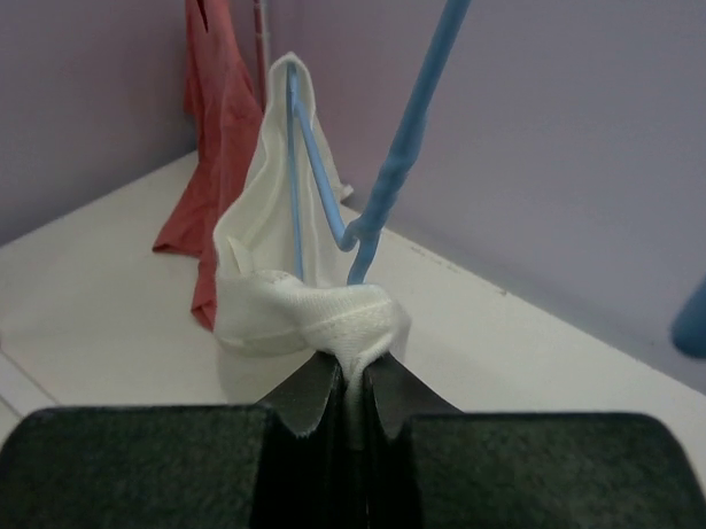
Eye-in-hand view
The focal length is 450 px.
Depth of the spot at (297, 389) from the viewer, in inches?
3.6

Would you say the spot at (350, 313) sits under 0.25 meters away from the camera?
Yes.

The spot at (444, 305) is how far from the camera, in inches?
26.9

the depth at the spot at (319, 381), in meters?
0.095

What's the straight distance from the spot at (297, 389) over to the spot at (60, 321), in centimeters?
64.3

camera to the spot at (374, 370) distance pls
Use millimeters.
102

